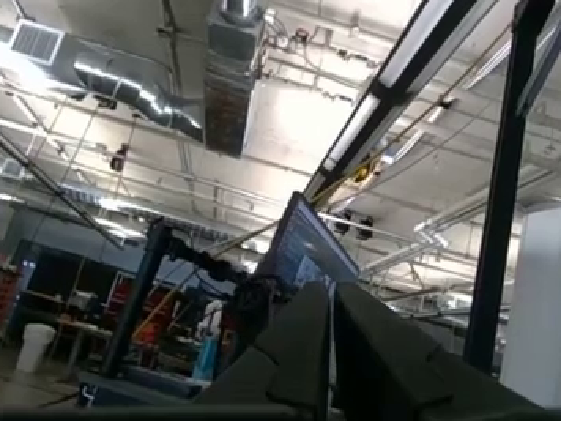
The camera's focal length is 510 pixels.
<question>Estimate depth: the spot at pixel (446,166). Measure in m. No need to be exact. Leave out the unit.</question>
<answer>3.6</answer>
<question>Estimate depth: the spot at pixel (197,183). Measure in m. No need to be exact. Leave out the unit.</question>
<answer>5.3</answer>
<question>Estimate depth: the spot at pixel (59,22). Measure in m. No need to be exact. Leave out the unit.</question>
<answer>3.4</answer>
